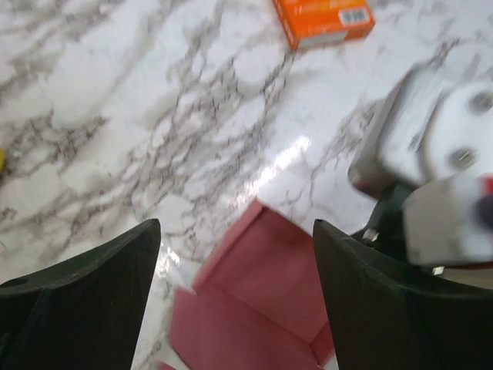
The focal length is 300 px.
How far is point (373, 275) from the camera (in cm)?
7.9
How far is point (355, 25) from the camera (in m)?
0.338
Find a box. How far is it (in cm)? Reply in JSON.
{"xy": [312, 22], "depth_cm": 33.2}
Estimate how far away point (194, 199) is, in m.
0.298
